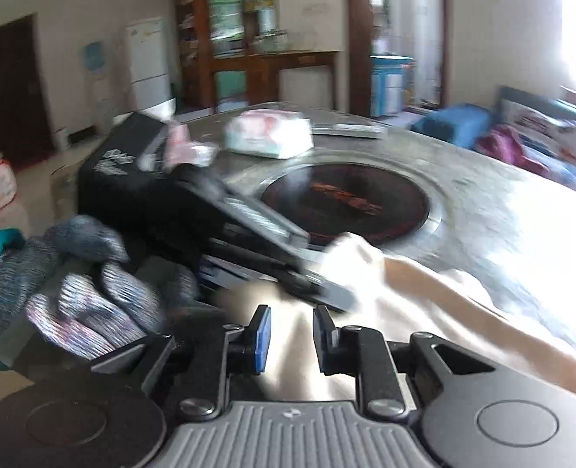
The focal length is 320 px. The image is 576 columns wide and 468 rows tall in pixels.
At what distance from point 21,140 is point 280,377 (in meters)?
5.124

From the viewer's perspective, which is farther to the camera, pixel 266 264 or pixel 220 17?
pixel 220 17

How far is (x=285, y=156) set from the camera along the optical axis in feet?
1.760

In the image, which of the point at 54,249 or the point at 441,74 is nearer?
the point at 54,249

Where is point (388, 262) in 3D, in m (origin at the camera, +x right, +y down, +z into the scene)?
(0.085, 0.024, 0.264)

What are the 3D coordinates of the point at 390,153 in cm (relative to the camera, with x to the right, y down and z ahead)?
(18.9, -14.9, 56.2)

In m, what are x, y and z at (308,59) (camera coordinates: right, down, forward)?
(0.157, -1.370, 2.274)

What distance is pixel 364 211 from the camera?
1.310 ft

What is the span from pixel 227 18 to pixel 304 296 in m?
5.576

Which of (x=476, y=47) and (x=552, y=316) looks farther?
(x=476, y=47)

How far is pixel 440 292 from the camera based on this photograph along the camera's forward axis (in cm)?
23.4

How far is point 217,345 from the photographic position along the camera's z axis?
0.084 metres

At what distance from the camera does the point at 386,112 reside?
3.381 meters

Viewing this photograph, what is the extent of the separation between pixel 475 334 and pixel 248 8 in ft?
12.967

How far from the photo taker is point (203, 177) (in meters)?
0.168

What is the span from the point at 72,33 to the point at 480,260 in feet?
17.341

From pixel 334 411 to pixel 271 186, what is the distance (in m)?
0.429

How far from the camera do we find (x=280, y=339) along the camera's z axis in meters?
0.154

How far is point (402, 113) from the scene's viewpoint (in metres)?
3.610

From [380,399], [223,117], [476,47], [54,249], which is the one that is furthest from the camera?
[476,47]

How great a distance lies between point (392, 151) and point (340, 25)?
229.5 cm

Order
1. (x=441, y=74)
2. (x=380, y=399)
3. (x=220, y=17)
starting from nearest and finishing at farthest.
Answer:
1. (x=380, y=399)
2. (x=441, y=74)
3. (x=220, y=17)

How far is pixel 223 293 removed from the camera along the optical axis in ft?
0.669
